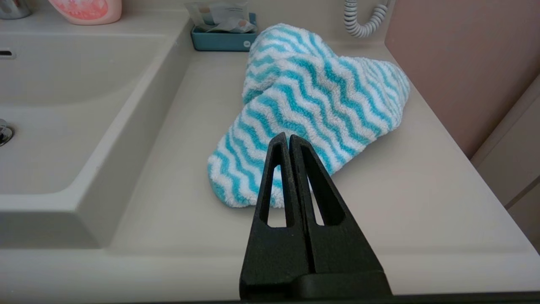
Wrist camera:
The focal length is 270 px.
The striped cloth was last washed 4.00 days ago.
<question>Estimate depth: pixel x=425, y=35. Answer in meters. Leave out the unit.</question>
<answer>0.502</answer>
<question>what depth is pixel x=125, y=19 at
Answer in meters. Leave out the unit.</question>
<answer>0.446</answer>
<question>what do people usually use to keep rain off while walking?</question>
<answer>An umbrella</answer>
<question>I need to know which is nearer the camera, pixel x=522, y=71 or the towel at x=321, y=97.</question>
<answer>towel at x=321, y=97</answer>
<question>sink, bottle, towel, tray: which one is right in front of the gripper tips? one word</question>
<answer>Towel</answer>
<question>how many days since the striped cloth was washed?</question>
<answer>4.00 days</answer>
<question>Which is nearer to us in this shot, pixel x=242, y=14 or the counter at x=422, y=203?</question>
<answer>counter at x=422, y=203</answer>
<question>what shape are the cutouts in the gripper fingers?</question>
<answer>They are long, narrow openings that taper toward the fingertips.</answer>
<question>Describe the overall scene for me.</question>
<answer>A black two-finger gripper reaches over a pale washroom counter toward a crumpled striped cloth. A sink basin is on the left, with a small blue tray and a pink bottle near the back. A pinkish wall runs along the right side.</answer>
